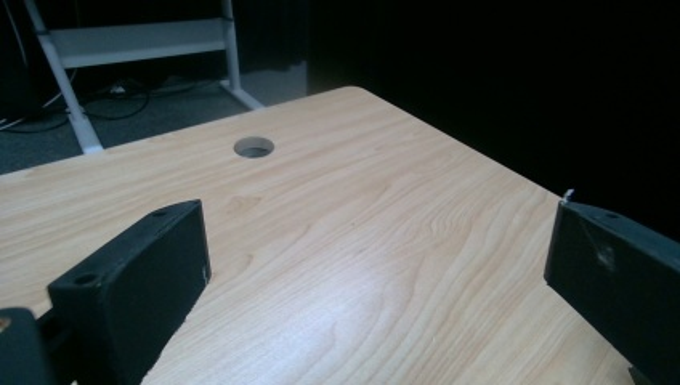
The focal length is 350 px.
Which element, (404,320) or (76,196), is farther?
(76,196)

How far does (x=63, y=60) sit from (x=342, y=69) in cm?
109.7

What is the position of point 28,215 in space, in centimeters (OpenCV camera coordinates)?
(-28.2, 2.0, 31.2)

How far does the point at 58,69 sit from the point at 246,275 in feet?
5.11

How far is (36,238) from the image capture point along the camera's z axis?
294 millimetres

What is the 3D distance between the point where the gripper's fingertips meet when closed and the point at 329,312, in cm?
18.0

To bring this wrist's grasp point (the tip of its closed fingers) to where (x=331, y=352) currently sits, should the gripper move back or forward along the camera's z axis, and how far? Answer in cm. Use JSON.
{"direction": "forward", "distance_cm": 13.3}

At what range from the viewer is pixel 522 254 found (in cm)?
33.9

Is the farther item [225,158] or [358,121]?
[358,121]

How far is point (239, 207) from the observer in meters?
0.35

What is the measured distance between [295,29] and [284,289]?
218.2cm

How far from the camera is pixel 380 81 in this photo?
146.4cm

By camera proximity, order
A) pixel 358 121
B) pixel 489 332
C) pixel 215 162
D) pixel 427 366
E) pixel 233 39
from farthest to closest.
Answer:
pixel 233 39, pixel 358 121, pixel 215 162, pixel 489 332, pixel 427 366

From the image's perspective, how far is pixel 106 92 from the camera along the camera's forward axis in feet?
5.60

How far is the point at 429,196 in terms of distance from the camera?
0.39 metres

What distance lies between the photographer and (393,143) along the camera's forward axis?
474 mm

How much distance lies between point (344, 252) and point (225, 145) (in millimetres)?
216

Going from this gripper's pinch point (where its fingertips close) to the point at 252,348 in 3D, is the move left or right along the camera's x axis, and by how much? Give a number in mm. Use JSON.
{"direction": "left", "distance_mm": 71}

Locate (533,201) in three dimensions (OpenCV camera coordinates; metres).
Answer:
(0.226, 0.009, 0.407)

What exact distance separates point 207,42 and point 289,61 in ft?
2.21

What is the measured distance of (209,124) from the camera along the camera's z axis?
1.518ft

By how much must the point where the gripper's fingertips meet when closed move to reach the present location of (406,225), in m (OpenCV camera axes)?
(0.057, 0.025, 0.240)

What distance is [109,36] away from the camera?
1417 mm

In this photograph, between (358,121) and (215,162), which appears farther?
(358,121)

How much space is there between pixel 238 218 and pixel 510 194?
31.1 cm

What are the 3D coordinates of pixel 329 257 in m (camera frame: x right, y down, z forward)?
(-0.010, 0.057, 0.313)

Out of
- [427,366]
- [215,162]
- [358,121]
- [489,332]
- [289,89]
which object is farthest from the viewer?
[289,89]
